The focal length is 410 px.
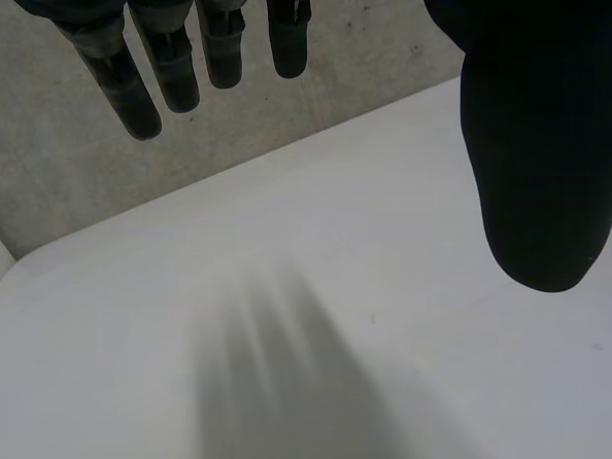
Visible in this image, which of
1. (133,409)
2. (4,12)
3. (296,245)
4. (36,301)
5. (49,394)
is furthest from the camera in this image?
(4,12)

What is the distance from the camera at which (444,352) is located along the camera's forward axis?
20.8 cm

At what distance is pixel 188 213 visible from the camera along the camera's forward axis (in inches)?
21.82

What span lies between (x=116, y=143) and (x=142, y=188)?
0.084 meters

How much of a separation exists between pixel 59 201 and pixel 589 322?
718 mm

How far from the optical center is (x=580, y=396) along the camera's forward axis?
0.167 m

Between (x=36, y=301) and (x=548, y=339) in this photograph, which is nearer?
(x=548, y=339)

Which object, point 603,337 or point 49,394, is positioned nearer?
point 603,337

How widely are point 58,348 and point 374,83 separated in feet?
2.092

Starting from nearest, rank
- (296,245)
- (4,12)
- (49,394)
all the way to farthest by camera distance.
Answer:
(49,394) < (296,245) < (4,12)

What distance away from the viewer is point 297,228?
39.0cm

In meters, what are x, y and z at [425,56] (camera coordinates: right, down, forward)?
(0.220, -0.321, 0.745)

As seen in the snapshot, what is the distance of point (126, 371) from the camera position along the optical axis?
278 mm

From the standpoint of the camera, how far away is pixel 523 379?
182mm

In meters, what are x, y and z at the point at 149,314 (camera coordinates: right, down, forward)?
(-0.131, 0.071, 0.337)

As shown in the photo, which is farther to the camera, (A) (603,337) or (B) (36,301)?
(B) (36,301)

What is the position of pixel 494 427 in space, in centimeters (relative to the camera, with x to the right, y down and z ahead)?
(7.8, 8.2, 16.7)

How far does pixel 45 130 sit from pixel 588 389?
0.720 m

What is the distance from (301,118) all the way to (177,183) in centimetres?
24.6

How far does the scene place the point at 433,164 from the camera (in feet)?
1.393

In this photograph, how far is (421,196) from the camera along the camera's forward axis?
1.211 feet

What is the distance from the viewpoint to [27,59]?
0.577 metres

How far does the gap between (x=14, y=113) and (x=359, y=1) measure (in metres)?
0.573
